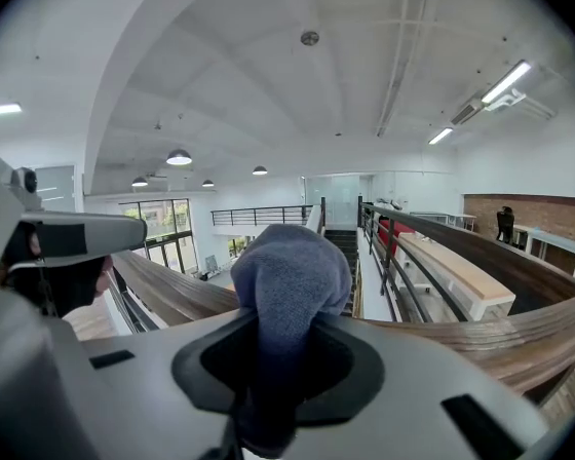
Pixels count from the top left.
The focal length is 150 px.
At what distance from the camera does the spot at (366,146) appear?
502.0 centimetres
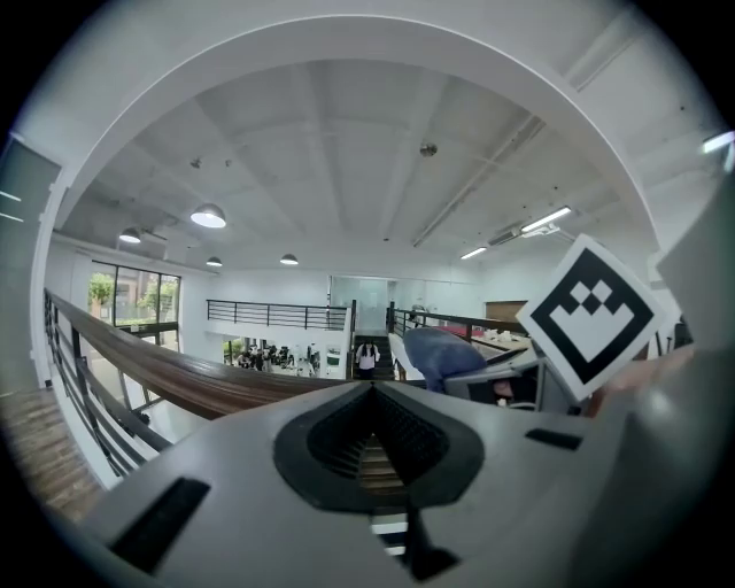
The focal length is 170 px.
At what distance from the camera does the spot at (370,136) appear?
215.5 centimetres
